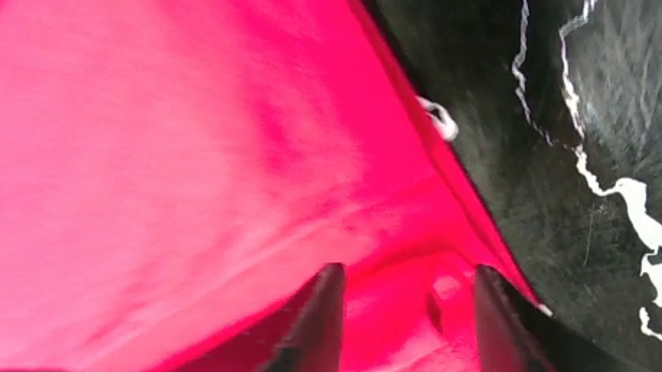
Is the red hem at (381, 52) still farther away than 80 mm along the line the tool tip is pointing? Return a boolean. False
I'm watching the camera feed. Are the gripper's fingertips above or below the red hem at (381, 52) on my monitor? Below
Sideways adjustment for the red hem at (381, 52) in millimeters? left by 6
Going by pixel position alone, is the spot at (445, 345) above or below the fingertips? Below
